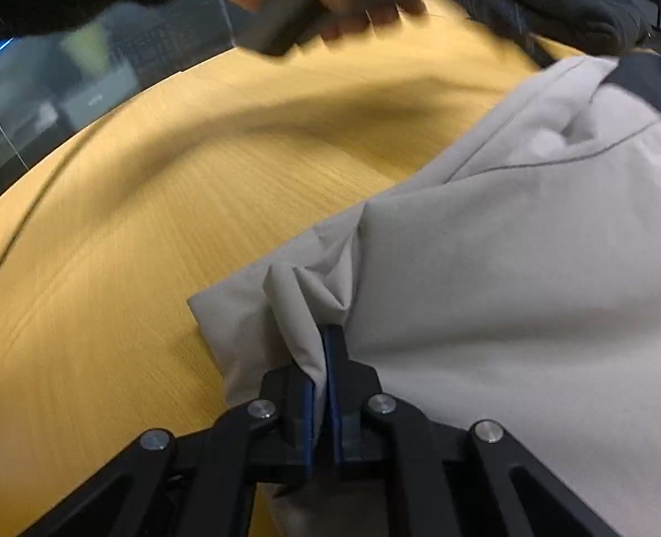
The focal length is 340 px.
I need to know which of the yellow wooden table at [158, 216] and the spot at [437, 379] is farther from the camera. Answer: The yellow wooden table at [158, 216]
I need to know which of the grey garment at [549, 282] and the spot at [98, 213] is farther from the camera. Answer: The spot at [98, 213]
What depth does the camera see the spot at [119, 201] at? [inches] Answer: Approx. 8.3in
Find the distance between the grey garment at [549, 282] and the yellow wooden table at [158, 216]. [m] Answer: Approx. 0.206m
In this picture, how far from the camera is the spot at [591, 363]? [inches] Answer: Approx. 3.5in
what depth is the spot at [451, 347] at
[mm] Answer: Approx. 106mm
